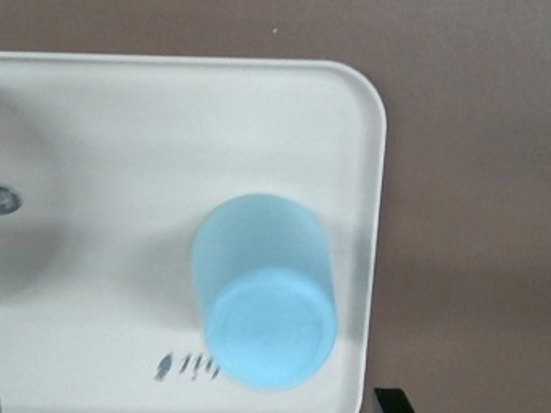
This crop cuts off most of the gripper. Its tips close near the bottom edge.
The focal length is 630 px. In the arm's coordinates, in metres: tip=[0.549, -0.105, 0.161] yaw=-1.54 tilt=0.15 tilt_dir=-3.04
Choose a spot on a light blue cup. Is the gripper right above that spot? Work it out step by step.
Light blue cup: pixel (261, 263)
Going straight down, the gripper lands at: (205, 207)
Error right in the image ≈ 0.025 m
Error up in the image ≈ -0.004 m
Image right, in the arm's axes = (cos(yaw), sin(yaw)) = (cos(-1.54), sin(-1.54)) = (0.031, -1.000)
Image up, in the arm's axes = (-sin(yaw), cos(yaw)) = (1.000, 0.031)
Move = error right × image right + error up × image up = 0.025 × (0.031, -1.000) + (-0.004) × (1.000, 0.031) = (-0.003, -0.025) m
Target = tip + move = (0.549, -0.105) + (-0.003, -0.025) = (0.546, -0.130) m
Length of the move = √((-0.003)² + (-0.025)²) = 0.025 m
Lined up (within 0.02 m)? 0.025 ≥ 0.02, so no
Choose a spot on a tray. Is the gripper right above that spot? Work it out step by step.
Tray: pixel (68, 313)
Going straight down, the gripper lands at: (205, 207)
Error right in the image ≈ -0.077 m
Error up in the image ≈ -0.059 m
Image right, in the arm's axes = (cos(yaw), sin(yaw)) = (cos(-1.54), sin(-1.54)) = (0.031, -1.000)
Image up, in the arm's axes = (-sin(yaw), cos(yaw)) = (1.000, 0.031)
Move = error right × image right + error up × image up = -0.077 × (0.031, -1.000) + (-0.059) × (1.000, 0.031) = (-0.061, 0.075) m
Target = tip + move = (0.549, -0.105) + (-0.061, 0.075) = (0.488, -0.030) m
Length of the move = √((-0.061)² + 0.075²) = 0.097 m
Lined up (within 0.02 m)? 0.097 ≥ 0.02, so no
